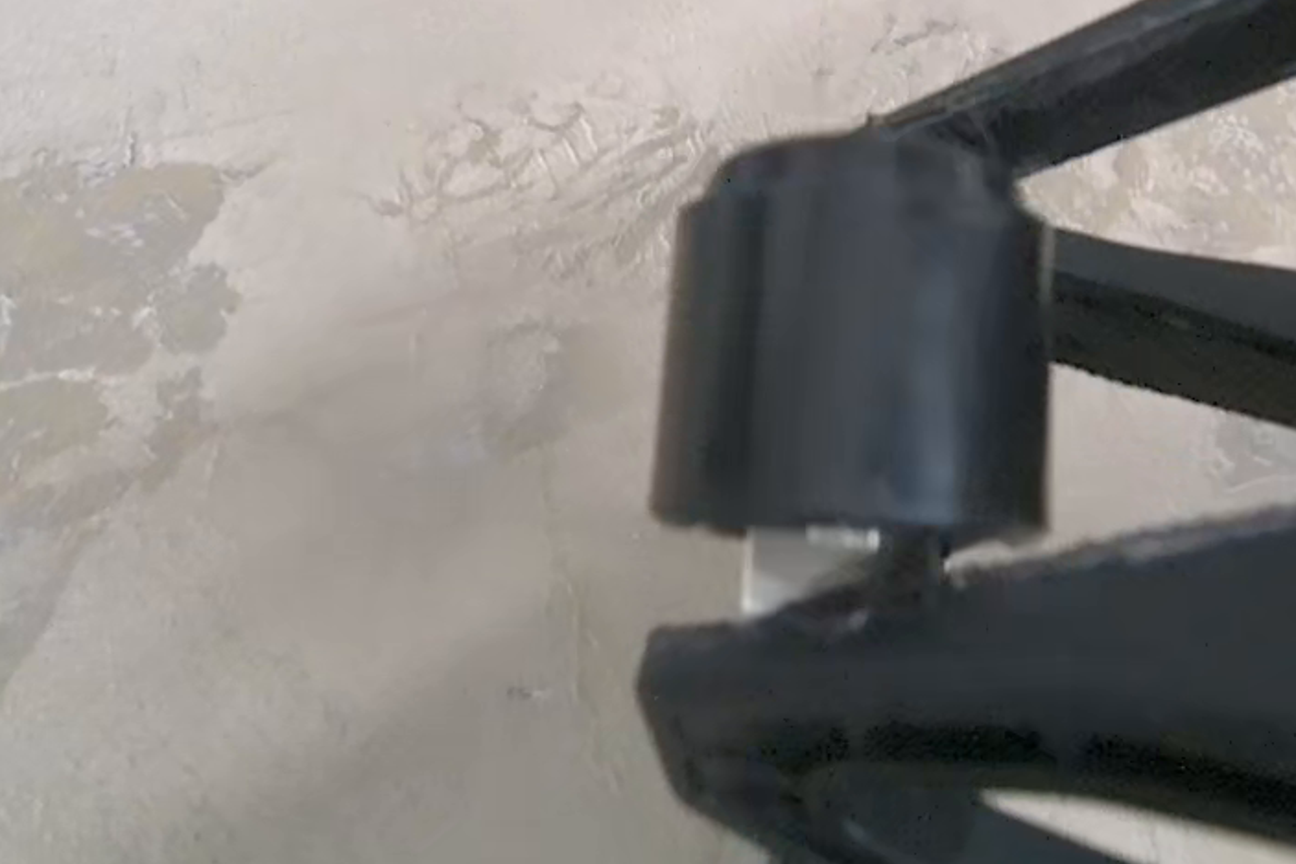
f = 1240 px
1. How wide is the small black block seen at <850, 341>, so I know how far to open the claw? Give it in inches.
1.0
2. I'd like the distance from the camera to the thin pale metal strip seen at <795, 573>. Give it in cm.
8.2
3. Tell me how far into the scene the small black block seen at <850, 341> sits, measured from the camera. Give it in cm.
7.6
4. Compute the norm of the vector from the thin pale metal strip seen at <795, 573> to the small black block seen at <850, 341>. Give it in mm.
16
